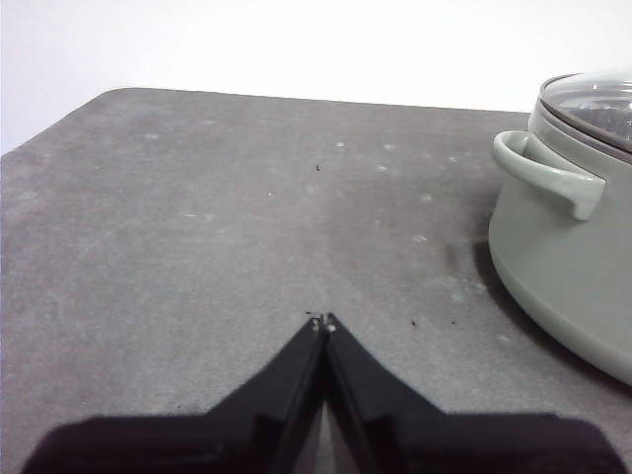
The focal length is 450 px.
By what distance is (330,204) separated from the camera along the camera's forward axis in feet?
1.462

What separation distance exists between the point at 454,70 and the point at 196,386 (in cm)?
68.2

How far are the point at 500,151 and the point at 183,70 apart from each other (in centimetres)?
61.6

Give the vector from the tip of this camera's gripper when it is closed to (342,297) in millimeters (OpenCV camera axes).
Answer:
(14, 17, 195)

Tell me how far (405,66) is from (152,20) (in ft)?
1.324

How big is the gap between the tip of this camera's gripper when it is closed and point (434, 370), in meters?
0.167

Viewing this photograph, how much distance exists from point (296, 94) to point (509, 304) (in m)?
0.548

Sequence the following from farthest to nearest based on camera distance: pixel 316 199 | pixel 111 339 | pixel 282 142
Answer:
pixel 282 142
pixel 316 199
pixel 111 339

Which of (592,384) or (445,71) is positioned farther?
(445,71)

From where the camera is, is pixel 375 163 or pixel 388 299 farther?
pixel 375 163

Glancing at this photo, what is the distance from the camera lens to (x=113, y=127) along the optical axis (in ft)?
1.926

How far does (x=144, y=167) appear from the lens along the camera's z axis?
489mm

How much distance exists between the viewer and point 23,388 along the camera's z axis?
24.7 cm

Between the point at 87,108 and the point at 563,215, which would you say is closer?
the point at 563,215

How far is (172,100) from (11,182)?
314mm

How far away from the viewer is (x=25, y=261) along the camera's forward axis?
1.116 ft

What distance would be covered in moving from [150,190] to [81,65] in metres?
0.411

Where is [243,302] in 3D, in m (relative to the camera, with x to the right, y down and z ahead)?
(-0.056, 0.046, 0.317)

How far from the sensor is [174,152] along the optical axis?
52.8 cm

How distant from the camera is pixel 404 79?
2.487 feet

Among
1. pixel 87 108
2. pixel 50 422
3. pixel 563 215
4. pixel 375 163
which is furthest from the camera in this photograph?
pixel 87 108

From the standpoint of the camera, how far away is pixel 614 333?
245 mm

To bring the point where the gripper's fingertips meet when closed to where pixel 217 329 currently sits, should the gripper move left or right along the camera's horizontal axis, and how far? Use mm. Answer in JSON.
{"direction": "left", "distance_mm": 69}

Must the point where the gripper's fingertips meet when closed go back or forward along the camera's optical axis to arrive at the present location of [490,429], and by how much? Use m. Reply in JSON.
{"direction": "back", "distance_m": 0.078}

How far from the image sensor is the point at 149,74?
0.729 m

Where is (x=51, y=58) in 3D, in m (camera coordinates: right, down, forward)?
(-0.427, -0.282, 0.708)

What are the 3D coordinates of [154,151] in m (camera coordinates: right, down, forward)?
(-0.198, -0.101, 0.527)
